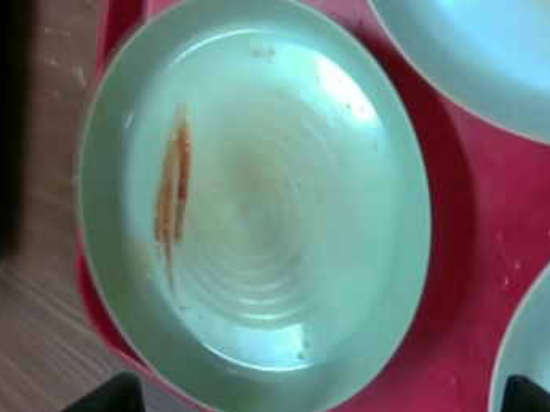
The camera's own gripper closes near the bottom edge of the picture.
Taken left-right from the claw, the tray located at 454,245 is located 5 centimetres to the right.
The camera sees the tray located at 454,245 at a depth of 20 centimetres.
